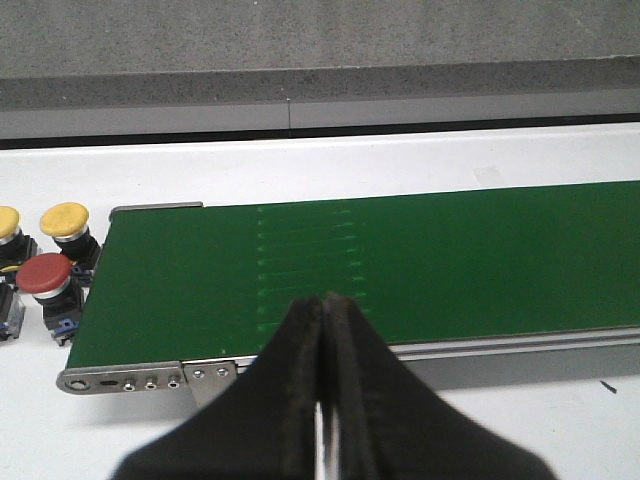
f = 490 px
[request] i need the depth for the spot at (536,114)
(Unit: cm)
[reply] 62.7 centimetres
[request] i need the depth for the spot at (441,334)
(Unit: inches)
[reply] 13.3 inches
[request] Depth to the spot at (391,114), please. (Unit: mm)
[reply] 610 millimetres
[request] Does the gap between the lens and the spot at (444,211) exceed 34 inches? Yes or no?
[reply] no
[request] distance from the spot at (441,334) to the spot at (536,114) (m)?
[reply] 0.406 metres
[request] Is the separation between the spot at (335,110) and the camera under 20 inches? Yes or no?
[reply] no
